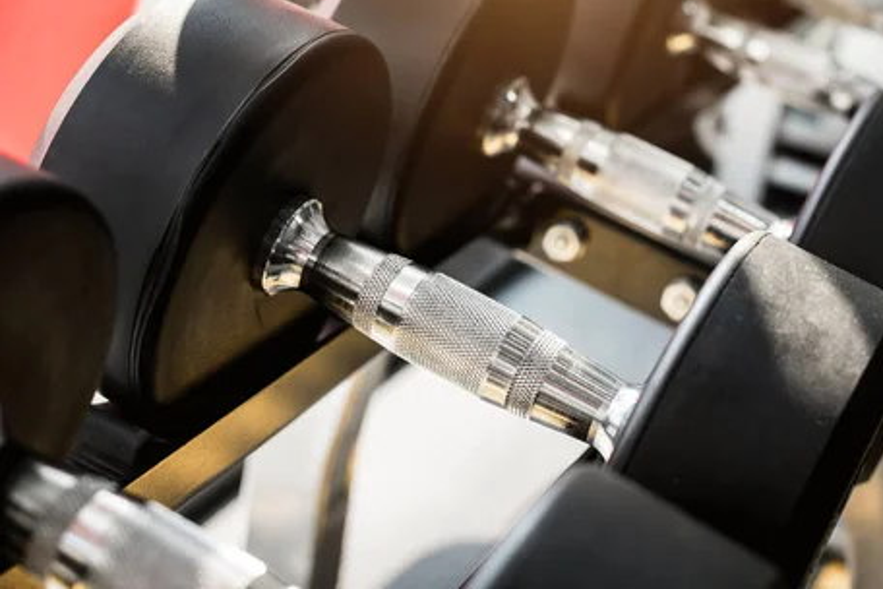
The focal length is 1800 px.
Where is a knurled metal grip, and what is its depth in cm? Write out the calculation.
Location: (442, 326)
Endpoints: (272, 237), (616, 415)
Size in the image = sqrt((616 - 272)^2 + (415 - 237)^2) = 387 px
Physical size: about 13.5 cm
Distance = focal length * physical size / size in the image = 1800 * 13.5 / 387 = 62.8 cm
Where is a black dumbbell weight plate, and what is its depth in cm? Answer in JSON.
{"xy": [213, 181], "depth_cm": 56.6}
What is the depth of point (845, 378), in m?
0.538
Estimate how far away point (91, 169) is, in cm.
57.1
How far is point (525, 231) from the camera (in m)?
0.785
